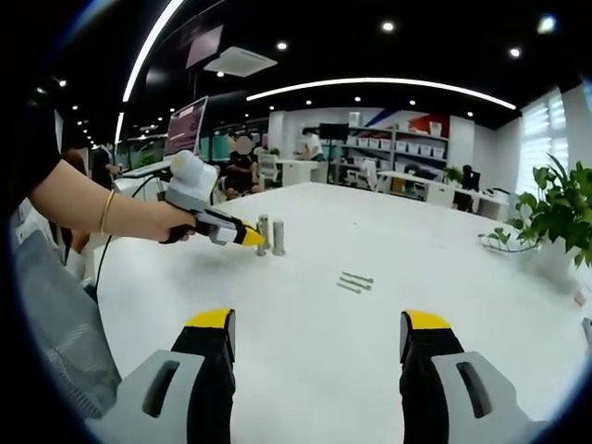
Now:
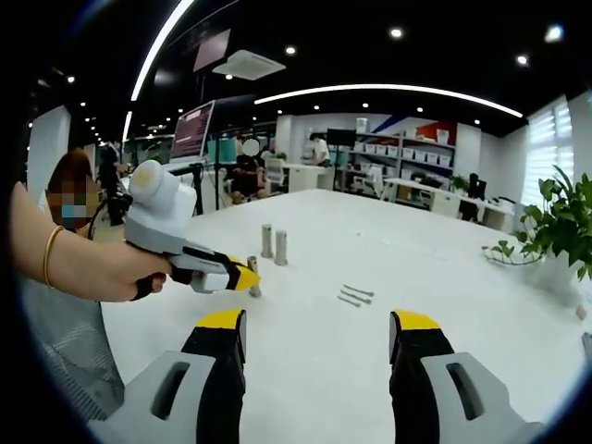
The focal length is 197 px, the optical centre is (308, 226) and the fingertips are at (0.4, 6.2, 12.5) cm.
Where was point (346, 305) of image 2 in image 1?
[346, 291]
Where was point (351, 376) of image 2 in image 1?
[354, 363]
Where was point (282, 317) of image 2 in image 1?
[281, 305]
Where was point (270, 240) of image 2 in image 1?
[267, 230]
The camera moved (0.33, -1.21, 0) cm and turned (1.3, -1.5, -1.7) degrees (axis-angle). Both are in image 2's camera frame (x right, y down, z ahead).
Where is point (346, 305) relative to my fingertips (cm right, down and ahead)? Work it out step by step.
Match in image 1: (346, 291)
Lens distortion: small
With the camera's turn undone = (346, 291) rotated by (-1.3, 1.5, 1.7) degrees = (350, 298)
Disparity in y = 298 − 305 = -7 px, too small to triangulate
Depth ≈ 26.6 cm
Right of the camera ≈ 5.6 cm
Down from the camera ≈ 11.5 cm
Offset = (right, down, depth) − fingertips = (5.6, 11.5, 26.6) − (0.4, 6.2, 12.5) = (5.2, 5.3, 14.1) cm
Would closing now pinch that exact spot? no
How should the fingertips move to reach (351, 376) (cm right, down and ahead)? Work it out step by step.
Match in image 1: (354, 363)
Lens distortion: too large to triangulate
Depth ≈ 15.5 cm
Right of the camera ≈ 4.5 cm
Down from the camera ≈ 15.4 cm
Offset = (right, down, depth) − fingertips = (4.5, 15.4, 15.5) − (0.4, 6.2, 12.5) = (4.1, 9.2, 3.0) cm
Would closing now pinch that exact spot? no
